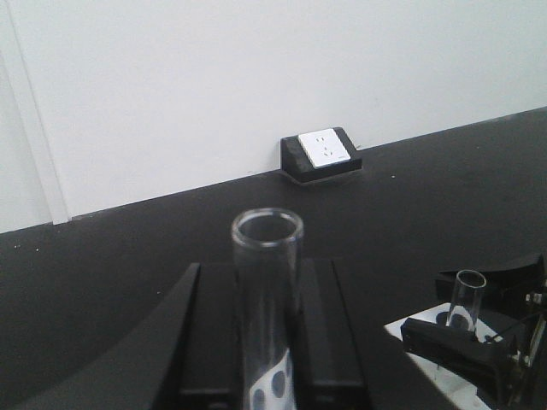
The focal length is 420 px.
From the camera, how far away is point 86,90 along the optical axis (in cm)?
67.3

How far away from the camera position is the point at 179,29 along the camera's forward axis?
698 millimetres

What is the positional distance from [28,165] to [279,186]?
0.429 meters

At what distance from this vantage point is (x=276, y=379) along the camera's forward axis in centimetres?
9.9

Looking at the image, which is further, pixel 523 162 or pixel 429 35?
pixel 429 35

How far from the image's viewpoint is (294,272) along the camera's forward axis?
0.301ft

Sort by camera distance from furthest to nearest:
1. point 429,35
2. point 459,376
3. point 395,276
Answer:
1. point 429,35
2. point 395,276
3. point 459,376

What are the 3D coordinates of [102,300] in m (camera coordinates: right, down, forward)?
(-0.206, 0.145, 0.542)

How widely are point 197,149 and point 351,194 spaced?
11.83 inches

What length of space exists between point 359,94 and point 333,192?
0.253 metres

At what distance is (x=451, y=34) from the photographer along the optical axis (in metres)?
0.949

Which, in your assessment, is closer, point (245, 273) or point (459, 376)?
point (245, 273)

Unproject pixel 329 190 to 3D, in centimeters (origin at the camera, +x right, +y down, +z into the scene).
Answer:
(12.1, 0.8, 79.0)

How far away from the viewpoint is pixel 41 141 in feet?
2.196

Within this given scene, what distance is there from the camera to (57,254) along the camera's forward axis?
0.639 m

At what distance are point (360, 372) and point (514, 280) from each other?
325 millimetres

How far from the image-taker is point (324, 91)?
867 mm

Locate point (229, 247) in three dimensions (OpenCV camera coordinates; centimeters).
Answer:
(-5.3, 9.2, 63.7)

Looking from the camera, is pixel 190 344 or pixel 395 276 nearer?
pixel 190 344

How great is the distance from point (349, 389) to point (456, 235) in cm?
63.3

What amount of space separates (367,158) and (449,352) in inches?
26.01

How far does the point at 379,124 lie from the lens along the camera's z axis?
963mm

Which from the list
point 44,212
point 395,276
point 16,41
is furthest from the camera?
point 44,212
